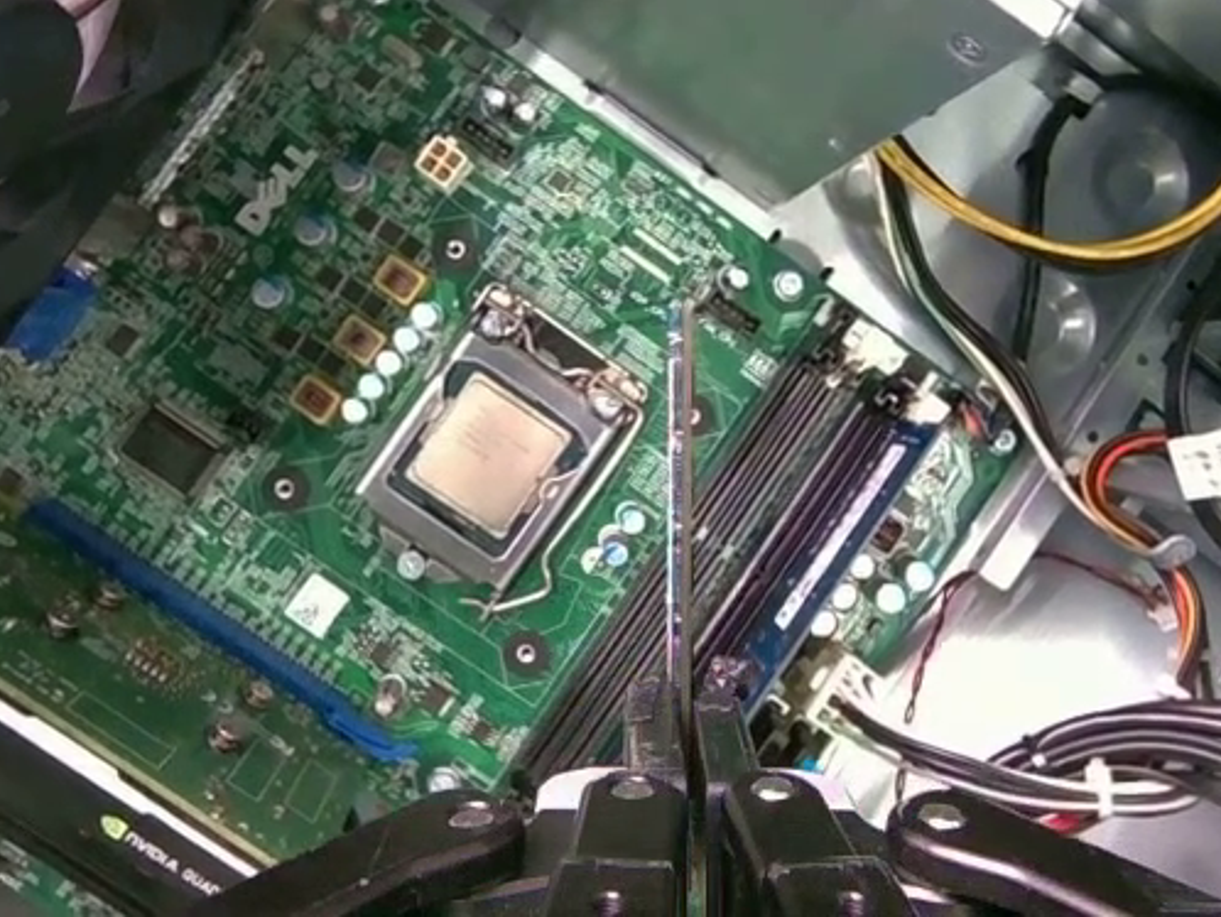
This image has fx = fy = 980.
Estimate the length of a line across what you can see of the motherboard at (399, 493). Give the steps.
Actual size ≈ 18.1 cm
Opposite edges: (175, 805), (645, 153)
Size in pixels = √((645 − 175)² + (805 − 153)²) = 804 px
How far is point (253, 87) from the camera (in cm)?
24.9
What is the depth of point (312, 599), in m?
0.248
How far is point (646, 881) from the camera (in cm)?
8.6
